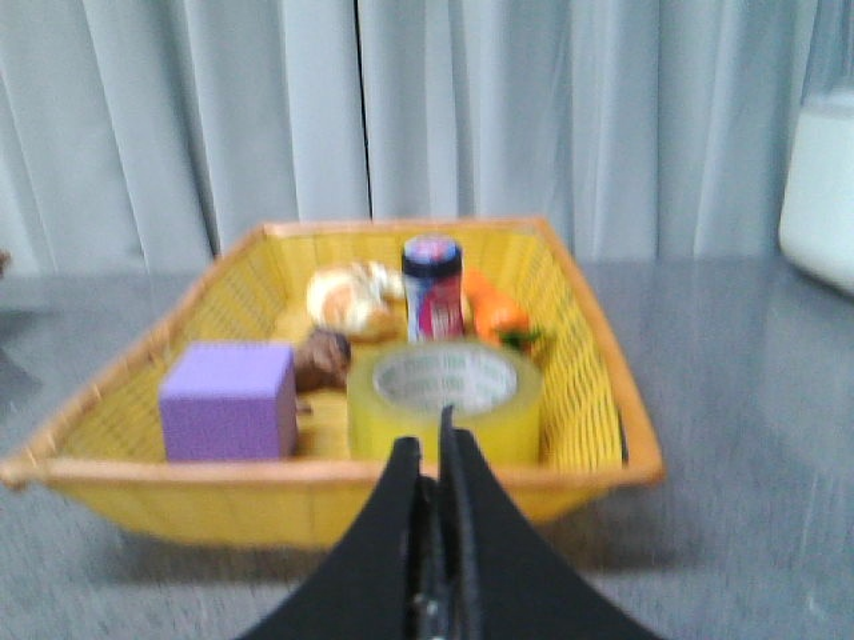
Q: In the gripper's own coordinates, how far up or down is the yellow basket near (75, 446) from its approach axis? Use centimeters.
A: down by 10.6 cm
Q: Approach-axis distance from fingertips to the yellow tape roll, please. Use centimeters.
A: approx. 26.5 cm
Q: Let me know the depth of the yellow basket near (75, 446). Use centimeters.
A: approx. 32.2 cm
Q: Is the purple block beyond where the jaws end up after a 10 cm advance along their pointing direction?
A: yes
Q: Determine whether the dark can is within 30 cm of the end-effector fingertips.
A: no
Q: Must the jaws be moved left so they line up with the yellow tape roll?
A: yes
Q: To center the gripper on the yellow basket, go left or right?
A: left
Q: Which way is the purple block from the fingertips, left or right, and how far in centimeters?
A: left by 10.5 cm
